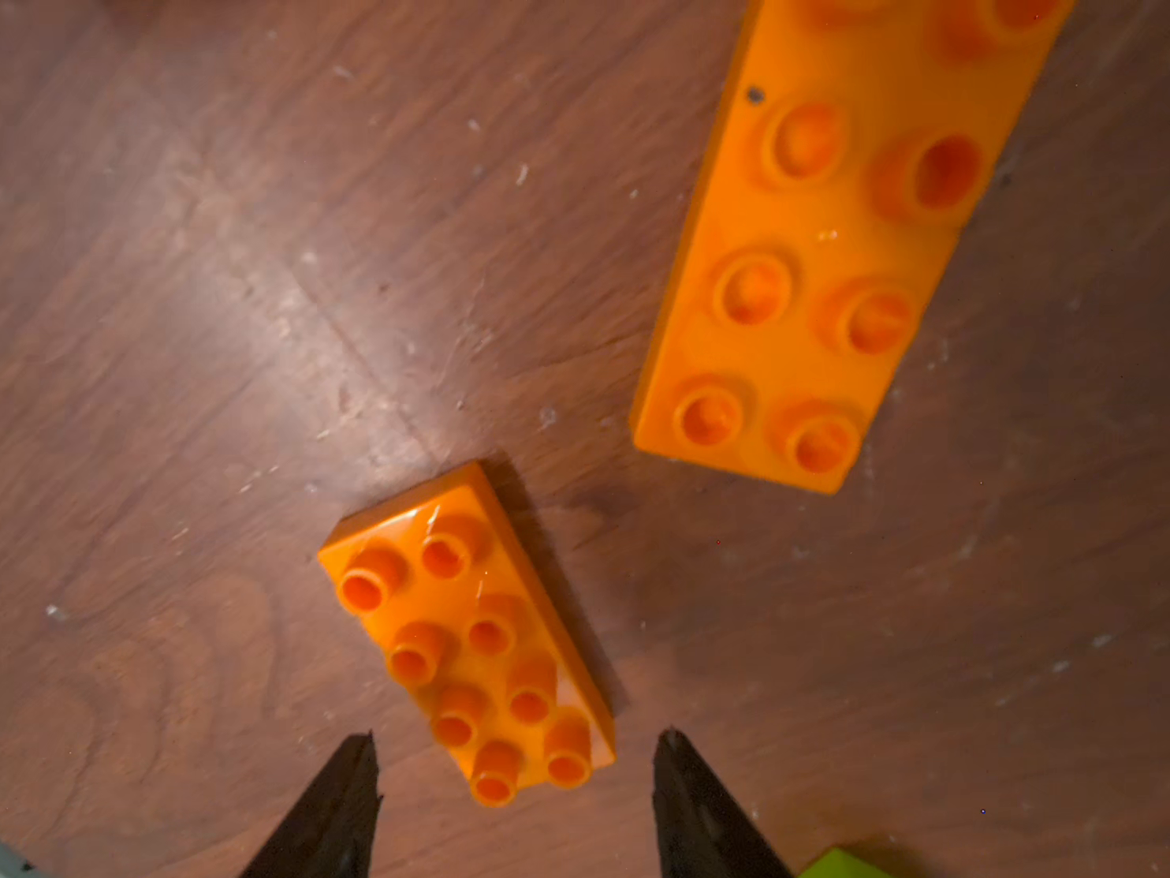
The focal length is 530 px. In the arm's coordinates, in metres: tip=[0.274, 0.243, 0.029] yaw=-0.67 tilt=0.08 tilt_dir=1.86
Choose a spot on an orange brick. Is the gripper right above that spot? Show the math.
Orange brick: at (465, 631)
Spot straight below the gripper: (525, 731)
Error right in the image: about -0.011 m
Error up in the image: about 0.023 m
Image right, in the arm's axes = (cos(yaw), sin(yaw)) = (cos(-0.67), sin(-0.67)) = (0.784, -0.621)
Image up, in the arm's axes = (-sin(yaw), cos(yaw)) = (0.621, 0.784)
Move = error right * image right + error up * image up = -0.011 * (0.784, -0.621) + 0.023 * (0.621, 0.784) = (0.006, 0.025) m
Goal = tip + move = (0.274, 0.243) + (0.006, 0.025) = (0.280, 0.268) m
Distance to move = sqrt(0.006^2 + 0.025^2) = 0.026 m
Lined up (within 0.02 m)? 0.026 >= 0.02, so no
